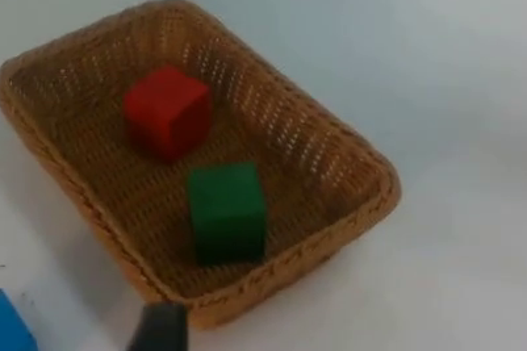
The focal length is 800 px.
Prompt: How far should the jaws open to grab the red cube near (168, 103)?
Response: about 74 mm

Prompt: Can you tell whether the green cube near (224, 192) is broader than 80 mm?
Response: no

